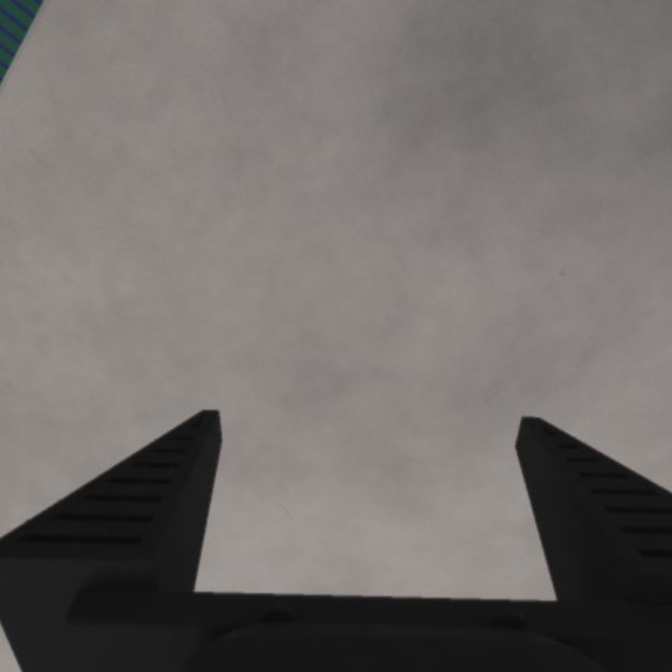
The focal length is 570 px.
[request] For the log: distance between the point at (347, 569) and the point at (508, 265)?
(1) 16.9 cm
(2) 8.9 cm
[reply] 1
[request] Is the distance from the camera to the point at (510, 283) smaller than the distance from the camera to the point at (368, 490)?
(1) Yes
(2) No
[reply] 1
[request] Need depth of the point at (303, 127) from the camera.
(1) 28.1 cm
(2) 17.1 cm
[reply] 2
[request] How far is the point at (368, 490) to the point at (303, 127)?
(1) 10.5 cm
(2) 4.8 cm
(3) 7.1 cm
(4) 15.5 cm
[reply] 4
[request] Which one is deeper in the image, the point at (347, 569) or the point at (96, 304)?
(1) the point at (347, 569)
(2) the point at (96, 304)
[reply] 1
